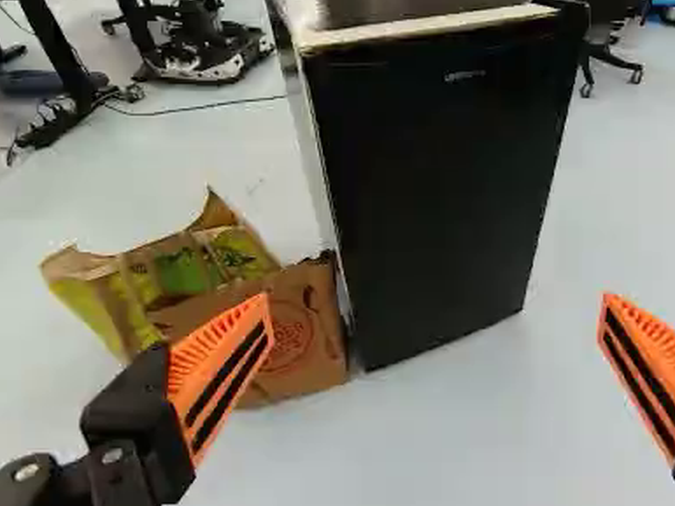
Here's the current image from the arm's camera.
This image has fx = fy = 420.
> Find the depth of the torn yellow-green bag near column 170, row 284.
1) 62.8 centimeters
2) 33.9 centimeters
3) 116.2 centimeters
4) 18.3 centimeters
3
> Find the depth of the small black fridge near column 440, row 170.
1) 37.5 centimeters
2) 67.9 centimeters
2
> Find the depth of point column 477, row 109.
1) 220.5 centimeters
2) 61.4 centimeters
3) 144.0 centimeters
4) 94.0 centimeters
2
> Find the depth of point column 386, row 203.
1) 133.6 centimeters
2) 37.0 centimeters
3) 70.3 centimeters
3
